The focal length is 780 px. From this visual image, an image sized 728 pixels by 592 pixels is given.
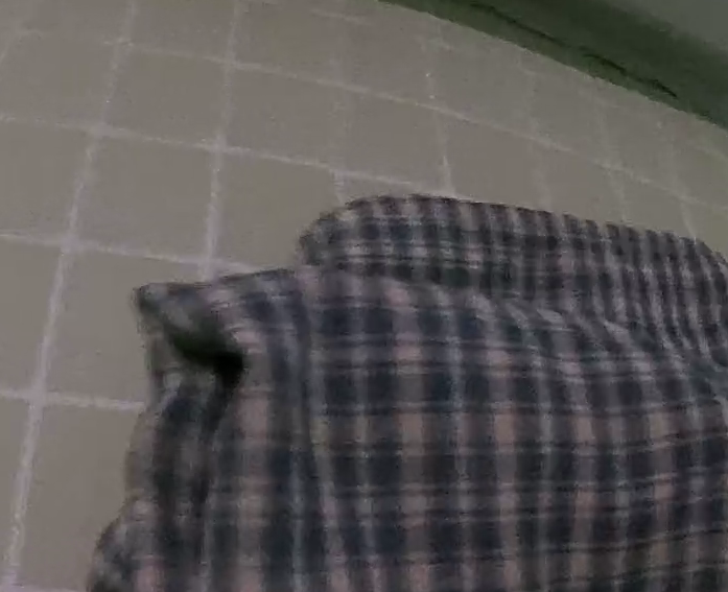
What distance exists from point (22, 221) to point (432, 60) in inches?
5.56

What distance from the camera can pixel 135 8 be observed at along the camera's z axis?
20.4cm

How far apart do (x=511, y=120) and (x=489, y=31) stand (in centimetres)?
4.9

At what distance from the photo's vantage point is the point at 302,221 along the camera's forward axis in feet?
0.582

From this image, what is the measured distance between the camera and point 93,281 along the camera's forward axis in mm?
148

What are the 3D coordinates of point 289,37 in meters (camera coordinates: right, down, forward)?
(-0.021, -0.077, 0.220)

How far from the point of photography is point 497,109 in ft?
0.778

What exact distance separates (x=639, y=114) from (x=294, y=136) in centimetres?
15.0

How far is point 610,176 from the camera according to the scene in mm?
242

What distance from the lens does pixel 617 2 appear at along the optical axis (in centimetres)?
25.5

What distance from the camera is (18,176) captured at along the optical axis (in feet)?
0.511

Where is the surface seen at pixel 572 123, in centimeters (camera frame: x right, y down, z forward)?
(7.0, -6.0, 25.1)

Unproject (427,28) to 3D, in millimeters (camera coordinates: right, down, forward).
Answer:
(21, -91, 250)

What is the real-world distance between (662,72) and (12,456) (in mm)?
270

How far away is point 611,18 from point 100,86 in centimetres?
18.0

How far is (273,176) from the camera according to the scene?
18.3cm

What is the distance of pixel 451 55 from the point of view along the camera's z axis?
0.246 metres

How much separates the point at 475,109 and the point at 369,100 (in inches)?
1.45
